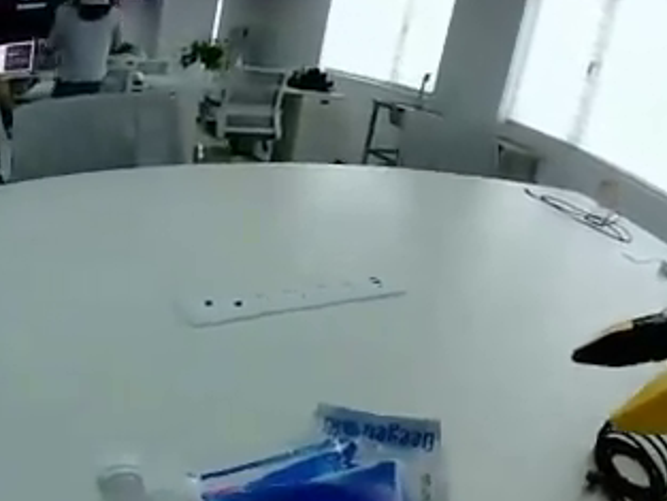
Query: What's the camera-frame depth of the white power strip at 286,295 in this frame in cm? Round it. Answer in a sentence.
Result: Along the camera's viewing axis, the white power strip at 286,295 is 53 cm out.
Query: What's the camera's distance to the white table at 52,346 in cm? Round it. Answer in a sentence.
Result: Measured from the camera, the white table at 52,346 is 37 cm away.
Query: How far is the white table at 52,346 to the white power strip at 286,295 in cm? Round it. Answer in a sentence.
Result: The distance separating the white table at 52,346 and the white power strip at 286,295 is roughly 27 cm.
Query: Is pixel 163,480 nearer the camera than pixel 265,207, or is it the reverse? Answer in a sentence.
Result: In the comparison between pixel 163,480 and pixel 265,207, the closer to the camera is pixel 163,480.
